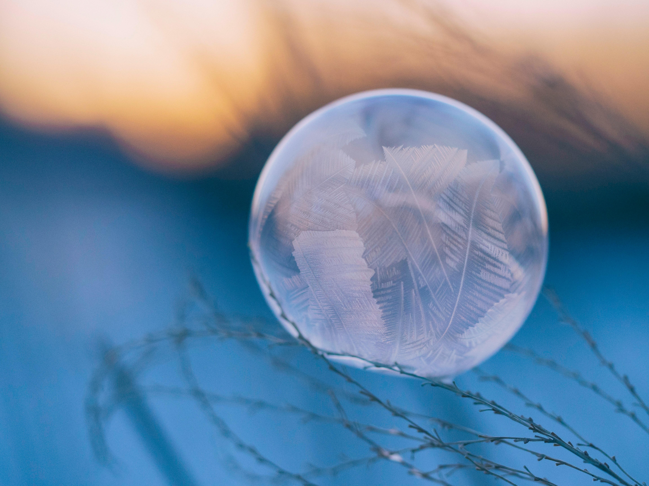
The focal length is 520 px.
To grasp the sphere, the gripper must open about 45 mm.
